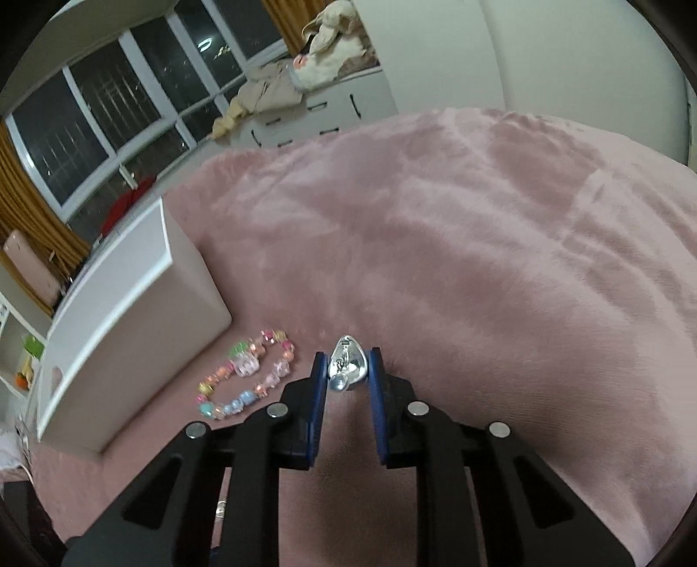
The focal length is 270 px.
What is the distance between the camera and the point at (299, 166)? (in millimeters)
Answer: I'd say 372 millimeters.
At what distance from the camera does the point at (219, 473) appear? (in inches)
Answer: 2.4 inches or so.
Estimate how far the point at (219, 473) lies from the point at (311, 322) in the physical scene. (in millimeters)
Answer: Estimated: 126 millimeters.
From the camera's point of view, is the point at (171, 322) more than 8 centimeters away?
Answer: Yes
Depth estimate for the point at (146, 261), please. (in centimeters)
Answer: That's 27.6 centimeters.
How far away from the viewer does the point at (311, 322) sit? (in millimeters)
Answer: About 182 millimeters from the camera.
